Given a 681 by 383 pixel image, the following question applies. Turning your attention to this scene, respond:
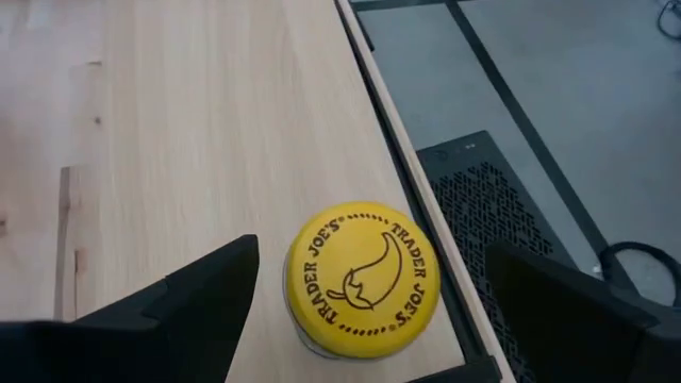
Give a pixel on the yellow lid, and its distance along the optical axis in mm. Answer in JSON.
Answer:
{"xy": [363, 278], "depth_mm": 104}

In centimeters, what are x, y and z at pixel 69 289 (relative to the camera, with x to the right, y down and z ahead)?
(-26.4, 9.3, 33.1)

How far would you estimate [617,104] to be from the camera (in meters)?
1.574

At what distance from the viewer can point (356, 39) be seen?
1.029 feet

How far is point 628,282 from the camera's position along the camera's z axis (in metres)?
1.180

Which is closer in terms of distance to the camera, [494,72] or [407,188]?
[407,188]

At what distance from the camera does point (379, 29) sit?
5.498 ft

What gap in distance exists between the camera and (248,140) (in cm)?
24.9

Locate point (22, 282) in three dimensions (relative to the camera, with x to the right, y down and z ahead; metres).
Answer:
(-0.308, 0.085, 0.330)

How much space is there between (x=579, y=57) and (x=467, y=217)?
5.333ft

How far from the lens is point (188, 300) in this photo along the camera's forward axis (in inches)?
2.61

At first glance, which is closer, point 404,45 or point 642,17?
point 404,45

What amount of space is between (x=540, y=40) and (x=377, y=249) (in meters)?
2.061

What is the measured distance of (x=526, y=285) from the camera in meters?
0.087

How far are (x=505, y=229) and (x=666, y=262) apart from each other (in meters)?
1.090

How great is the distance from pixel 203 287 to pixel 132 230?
0.575ft

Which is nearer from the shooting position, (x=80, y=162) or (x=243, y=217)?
(x=243, y=217)

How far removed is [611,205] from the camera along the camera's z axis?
4.341 feet
